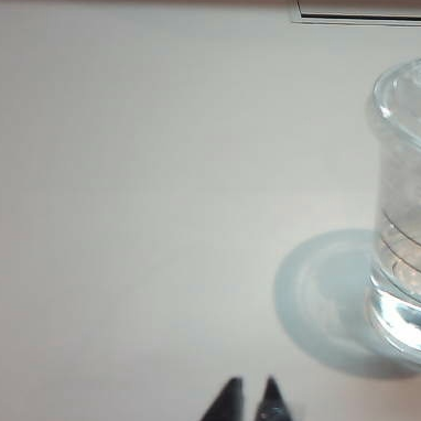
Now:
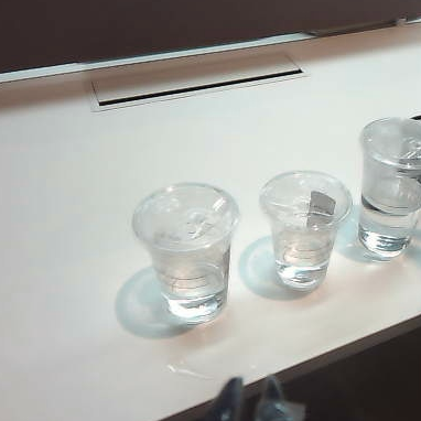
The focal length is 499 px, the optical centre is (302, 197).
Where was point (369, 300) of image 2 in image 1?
out of view
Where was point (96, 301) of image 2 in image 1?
[245, 264]
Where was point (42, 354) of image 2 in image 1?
[131, 333]
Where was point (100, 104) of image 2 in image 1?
[304, 16]
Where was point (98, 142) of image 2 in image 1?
[292, 54]
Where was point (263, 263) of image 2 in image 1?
out of view
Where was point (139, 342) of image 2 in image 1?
[309, 368]
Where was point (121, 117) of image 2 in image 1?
[327, 33]
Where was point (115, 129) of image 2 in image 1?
[316, 44]
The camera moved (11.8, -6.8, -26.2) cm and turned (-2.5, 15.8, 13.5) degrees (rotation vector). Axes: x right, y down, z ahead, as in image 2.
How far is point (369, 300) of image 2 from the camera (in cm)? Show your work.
In image 1: out of view, so can't triangulate
Depth by eye ≈ 55.3 cm
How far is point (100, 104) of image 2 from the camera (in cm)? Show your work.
In image 1: (304, 16)
Lens distortion: small
Corrected for the turn = (304, 16) rotated by (2.5, -15.8, -13.5) degrees = (114, 3)
Parallax in y = 3 - 104 = -101 px
Pixels from centre = 3 - 197 = -194 px
Depth = (focal length · move down - pixels from centre · move ahead) / parallax = (499 · (-6.8) - (-194) · (-26.2)) / (-101) = (-3393.2 - 5082.8) / (-101) = -8476 / (-101) = 83.9 cm
